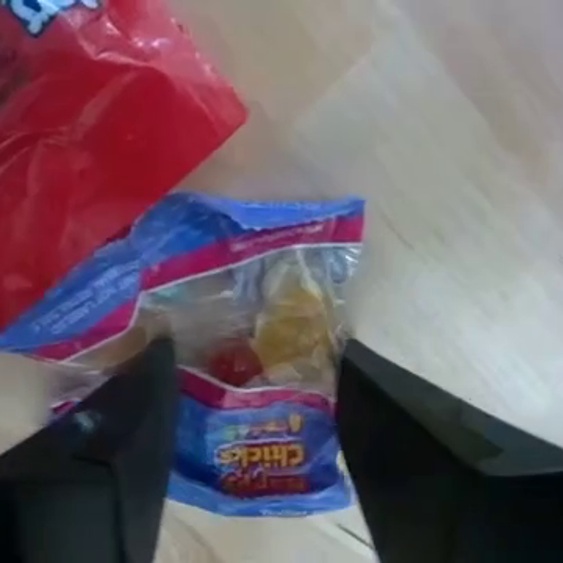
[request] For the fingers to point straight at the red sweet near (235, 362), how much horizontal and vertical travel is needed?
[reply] Pointing the fingers straight at the red sweet near (235, 362) calls for a shift of 0.007 metres left and 0.006 metres up.
